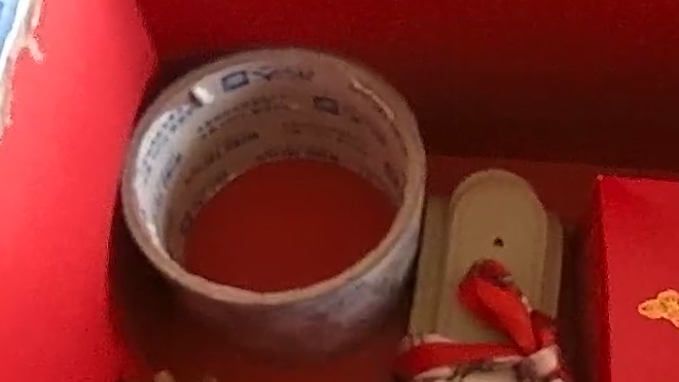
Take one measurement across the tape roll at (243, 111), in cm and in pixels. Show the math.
True size ~ 8.5 cm
Edges: (253, 348), (290, 50)
Apparent size = sqrt((290 - 253)**2 + (348 - 50)**2) = 300 px
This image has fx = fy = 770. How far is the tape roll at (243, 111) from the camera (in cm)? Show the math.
Depth = focal length * true size / apparent size = 770 * 8.5 / 300 = 21.8 cm
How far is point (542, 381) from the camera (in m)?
0.199
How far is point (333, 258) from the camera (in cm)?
24.7
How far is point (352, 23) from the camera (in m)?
0.201
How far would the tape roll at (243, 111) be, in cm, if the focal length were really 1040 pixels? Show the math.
Depth = focal length * true size / apparent size = 1040 * 8.5 / 300 = 29.5 cm
